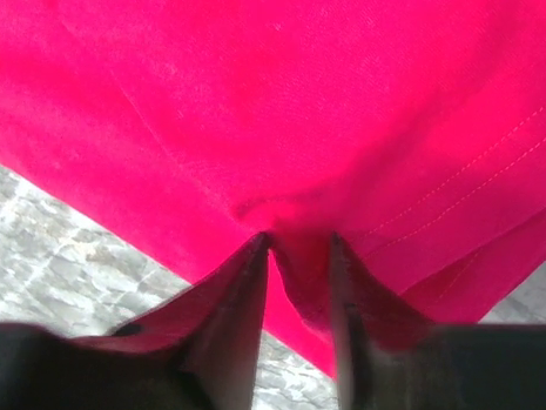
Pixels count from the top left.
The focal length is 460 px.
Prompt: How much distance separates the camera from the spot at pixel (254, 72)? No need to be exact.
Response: approx. 0.14 m

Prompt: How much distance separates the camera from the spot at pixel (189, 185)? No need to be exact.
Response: approx. 0.17 m

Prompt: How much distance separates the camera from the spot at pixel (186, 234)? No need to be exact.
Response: approx. 0.18 m

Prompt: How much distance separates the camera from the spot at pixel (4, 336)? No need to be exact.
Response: approx. 0.04 m

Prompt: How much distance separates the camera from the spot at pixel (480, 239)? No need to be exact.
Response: approx. 0.13 m

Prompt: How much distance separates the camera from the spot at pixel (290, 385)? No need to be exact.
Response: approx. 0.21 m

